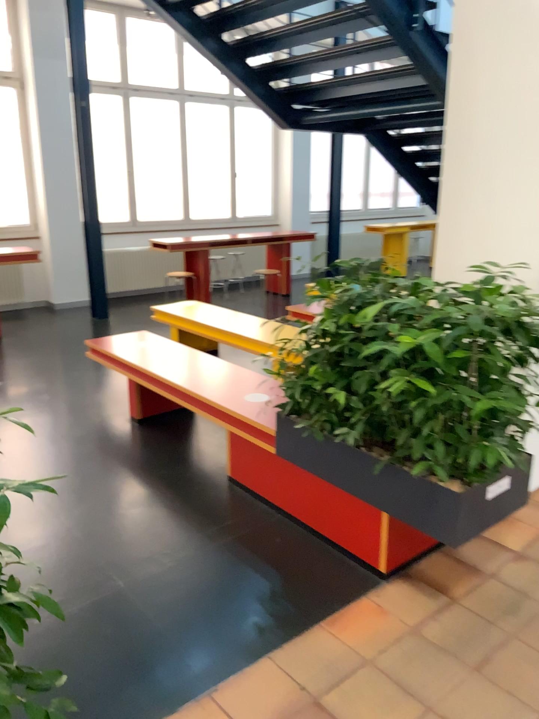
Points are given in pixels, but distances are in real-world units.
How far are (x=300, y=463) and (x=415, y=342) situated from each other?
94cm

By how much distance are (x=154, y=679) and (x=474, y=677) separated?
106 centimetres

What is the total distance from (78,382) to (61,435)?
3.57 ft

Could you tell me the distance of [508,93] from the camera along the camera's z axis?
2727 mm

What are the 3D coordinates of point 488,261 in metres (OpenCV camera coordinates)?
(0.84, -0.34, 2.30)

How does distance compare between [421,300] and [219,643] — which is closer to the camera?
[219,643]

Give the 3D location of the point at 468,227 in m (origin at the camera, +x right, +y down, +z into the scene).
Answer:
(1.00, -0.62, 2.99)

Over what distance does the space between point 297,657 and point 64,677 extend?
772mm

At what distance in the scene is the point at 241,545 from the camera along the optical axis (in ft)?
8.95

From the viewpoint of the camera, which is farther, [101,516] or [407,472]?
[101,516]

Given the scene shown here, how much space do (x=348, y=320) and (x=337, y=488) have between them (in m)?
0.73

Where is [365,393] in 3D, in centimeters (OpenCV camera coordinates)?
(38, 17, 240)

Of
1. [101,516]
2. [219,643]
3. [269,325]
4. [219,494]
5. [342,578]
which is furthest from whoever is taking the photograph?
[269,325]

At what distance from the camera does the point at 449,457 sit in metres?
2.12

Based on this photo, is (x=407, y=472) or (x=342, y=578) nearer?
(x=407, y=472)

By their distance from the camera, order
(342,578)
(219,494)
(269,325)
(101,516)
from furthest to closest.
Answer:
(269,325)
(219,494)
(101,516)
(342,578)

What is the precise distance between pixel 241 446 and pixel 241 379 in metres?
0.55

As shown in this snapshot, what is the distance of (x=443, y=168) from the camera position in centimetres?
303

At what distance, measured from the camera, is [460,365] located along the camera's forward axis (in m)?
2.11

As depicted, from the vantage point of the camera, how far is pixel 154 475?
3357 millimetres

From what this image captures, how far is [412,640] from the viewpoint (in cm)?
214

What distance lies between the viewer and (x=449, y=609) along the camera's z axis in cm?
231

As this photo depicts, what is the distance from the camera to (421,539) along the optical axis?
2.65 meters
